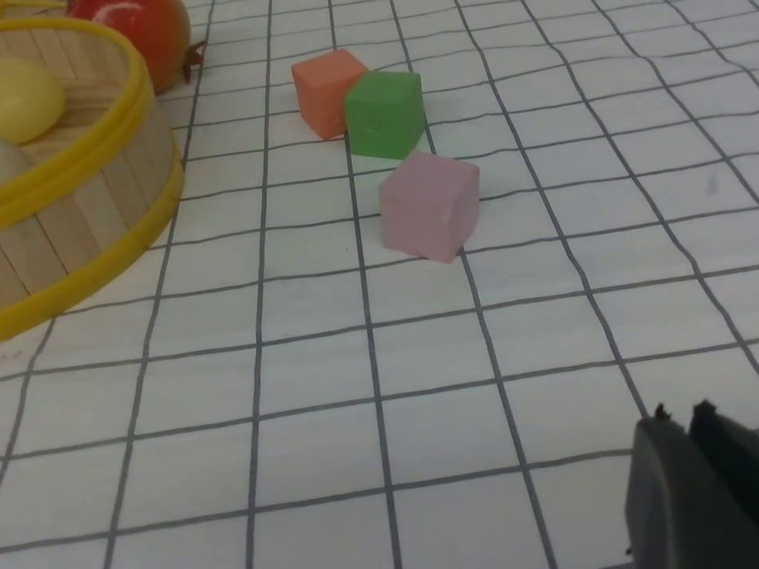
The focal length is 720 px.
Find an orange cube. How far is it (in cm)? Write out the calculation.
Pixel: (323, 90)
Edge pixels: (325, 54), (343, 134)
Size in the image = √((343 − 325)² + (134 − 54)²) = 82 px
Physical size ≈ 4.6 cm
Depth = focal length × physical size ÷ size in the image = 720 × 4.6 ÷ 82 = 40.4 cm
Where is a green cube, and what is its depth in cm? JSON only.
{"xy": [384, 114], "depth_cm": 38.1}
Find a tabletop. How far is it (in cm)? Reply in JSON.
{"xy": [587, 236], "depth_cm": 32.9}
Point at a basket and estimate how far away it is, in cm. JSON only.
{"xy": [27, 261], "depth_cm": 30.1}
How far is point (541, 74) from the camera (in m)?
0.446
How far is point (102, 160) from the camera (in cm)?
30.9
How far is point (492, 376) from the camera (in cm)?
27.8
